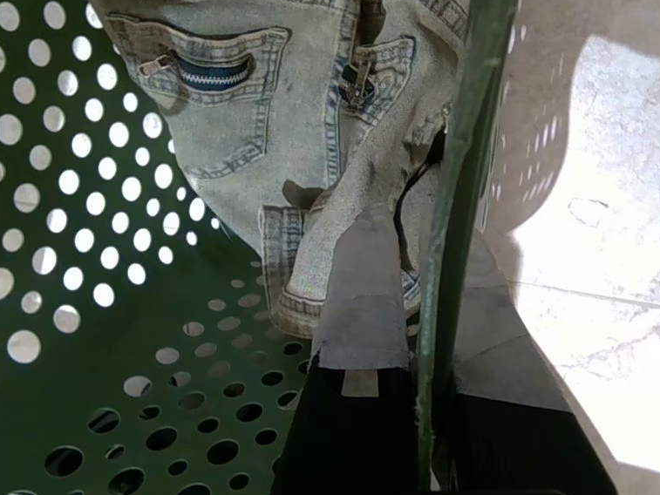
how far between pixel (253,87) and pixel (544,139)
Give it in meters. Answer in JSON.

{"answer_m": 0.211}

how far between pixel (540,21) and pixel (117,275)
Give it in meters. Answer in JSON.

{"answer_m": 0.332}

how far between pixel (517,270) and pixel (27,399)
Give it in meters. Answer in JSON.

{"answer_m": 0.344}

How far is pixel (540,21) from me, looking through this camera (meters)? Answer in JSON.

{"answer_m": 0.372}

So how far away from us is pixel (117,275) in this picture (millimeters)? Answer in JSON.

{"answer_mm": 373}

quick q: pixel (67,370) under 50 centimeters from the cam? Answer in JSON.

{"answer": true}

